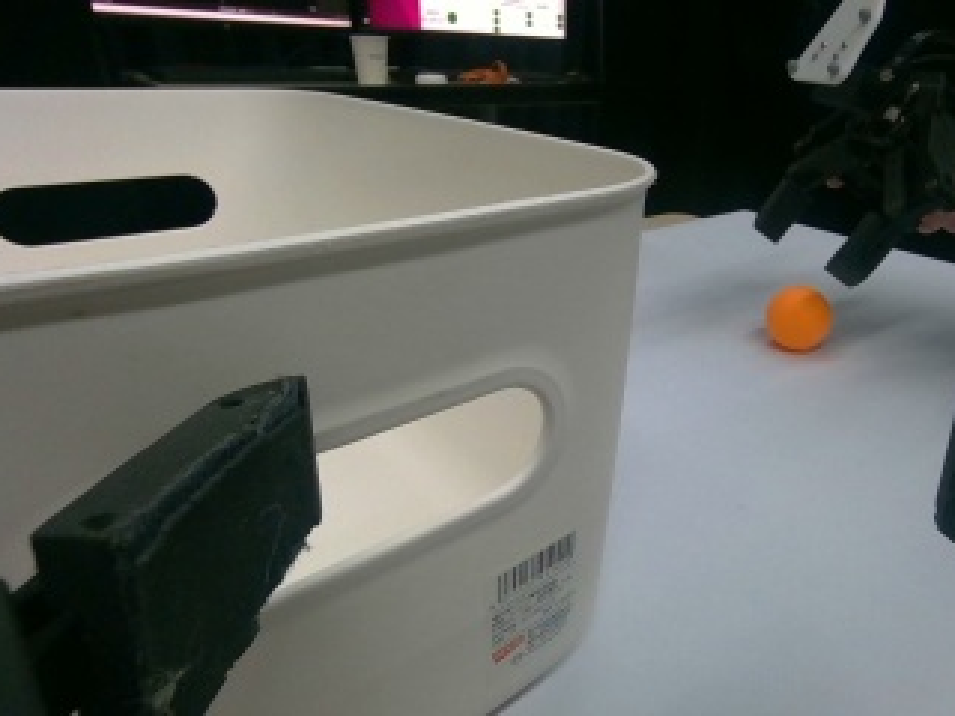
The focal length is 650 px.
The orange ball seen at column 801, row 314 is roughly 38 millimetres across.
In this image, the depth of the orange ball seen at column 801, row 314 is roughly 399 millimetres.
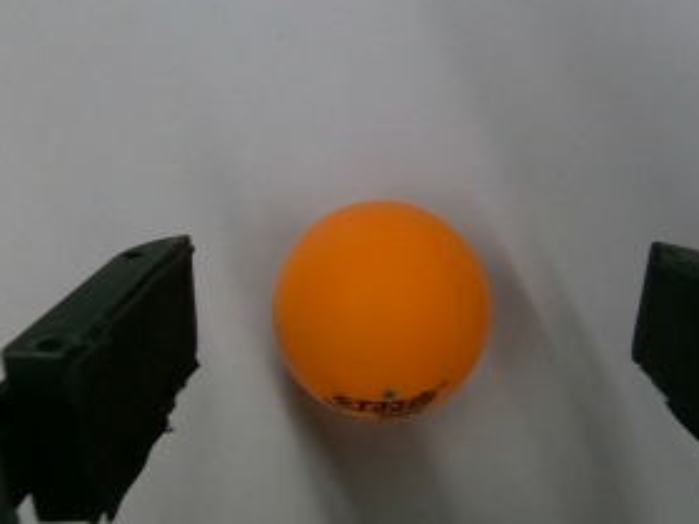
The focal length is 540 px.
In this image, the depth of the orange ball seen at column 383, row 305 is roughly 87 millimetres.
